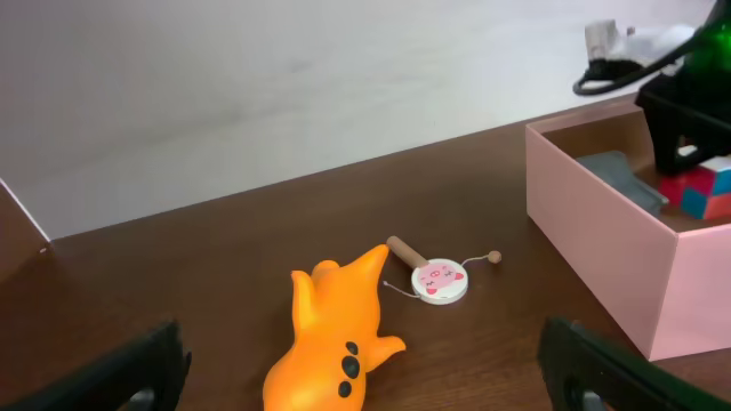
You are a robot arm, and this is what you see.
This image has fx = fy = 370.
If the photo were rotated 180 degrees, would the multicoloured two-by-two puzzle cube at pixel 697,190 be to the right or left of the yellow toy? left
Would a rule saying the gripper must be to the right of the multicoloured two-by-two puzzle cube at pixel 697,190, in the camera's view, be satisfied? no
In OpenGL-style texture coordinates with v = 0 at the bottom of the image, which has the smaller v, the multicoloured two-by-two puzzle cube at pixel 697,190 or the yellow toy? the yellow toy
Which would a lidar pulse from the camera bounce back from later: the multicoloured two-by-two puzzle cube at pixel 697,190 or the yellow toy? the multicoloured two-by-two puzzle cube
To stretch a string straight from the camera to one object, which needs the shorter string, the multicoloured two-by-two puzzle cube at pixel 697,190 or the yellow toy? the yellow toy
